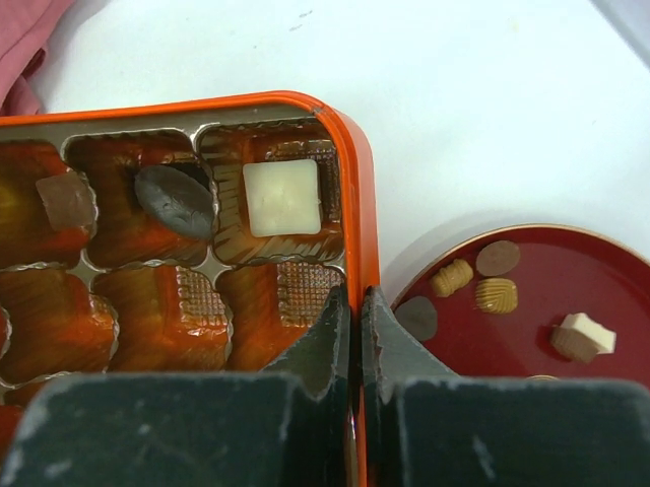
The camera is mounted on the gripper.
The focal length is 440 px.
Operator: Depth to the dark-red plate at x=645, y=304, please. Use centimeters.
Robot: About 36 centimeters.
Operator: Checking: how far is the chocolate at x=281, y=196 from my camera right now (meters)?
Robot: Close to 0.15 meters.
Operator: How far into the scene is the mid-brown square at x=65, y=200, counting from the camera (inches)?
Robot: The mid-brown square at x=65, y=200 sits about 7 inches away.
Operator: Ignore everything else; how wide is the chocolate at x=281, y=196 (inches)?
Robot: 1 inch, roughly.
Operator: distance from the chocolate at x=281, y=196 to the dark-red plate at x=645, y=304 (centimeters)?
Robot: It's about 35 centimeters.
